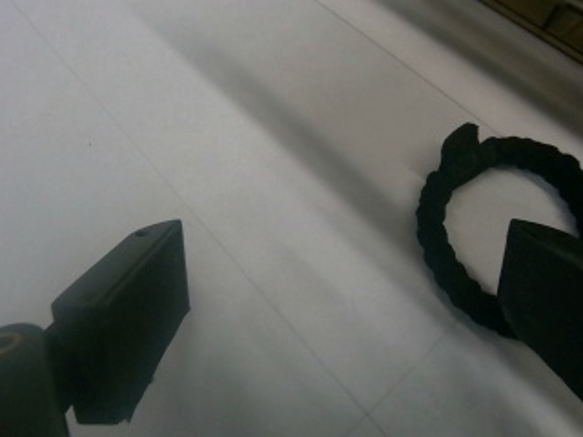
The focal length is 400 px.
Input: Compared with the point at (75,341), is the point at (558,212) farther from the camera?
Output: Yes
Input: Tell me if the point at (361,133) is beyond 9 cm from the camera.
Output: Yes
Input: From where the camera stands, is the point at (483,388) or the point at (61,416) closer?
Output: That's the point at (61,416).
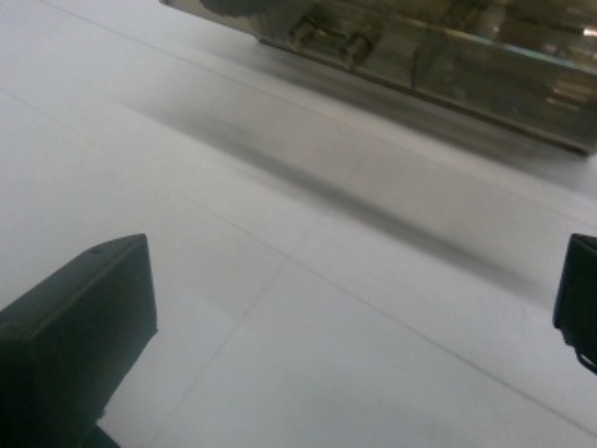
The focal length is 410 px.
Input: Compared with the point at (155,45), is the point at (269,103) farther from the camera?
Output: No
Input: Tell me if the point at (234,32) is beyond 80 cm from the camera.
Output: No
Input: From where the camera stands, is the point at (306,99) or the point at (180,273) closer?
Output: That's the point at (180,273).
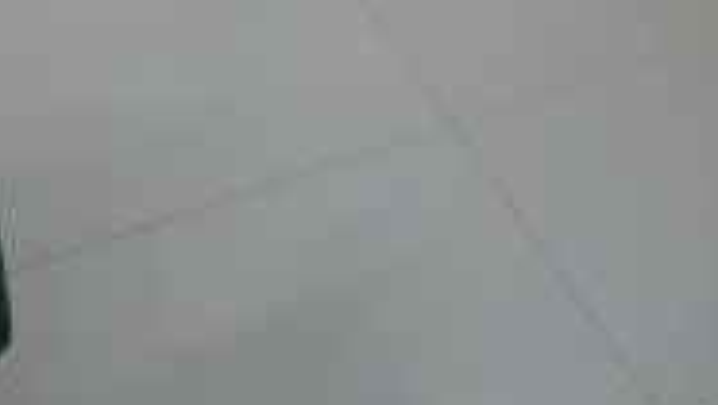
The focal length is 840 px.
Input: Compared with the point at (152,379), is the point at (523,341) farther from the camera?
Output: Yes
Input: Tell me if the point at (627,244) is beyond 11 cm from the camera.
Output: Yes
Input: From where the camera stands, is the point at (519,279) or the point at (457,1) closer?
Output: That's the point at (519,279).
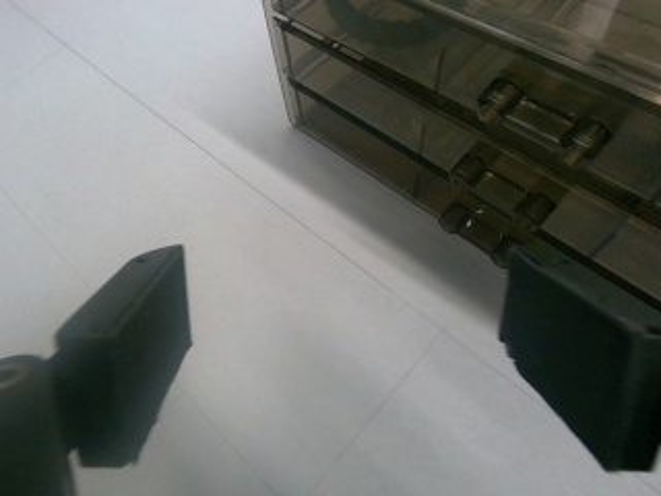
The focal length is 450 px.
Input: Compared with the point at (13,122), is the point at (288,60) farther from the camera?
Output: No
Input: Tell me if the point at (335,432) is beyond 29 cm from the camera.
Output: No
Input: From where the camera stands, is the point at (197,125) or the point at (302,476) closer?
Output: That's the point at (302,476).
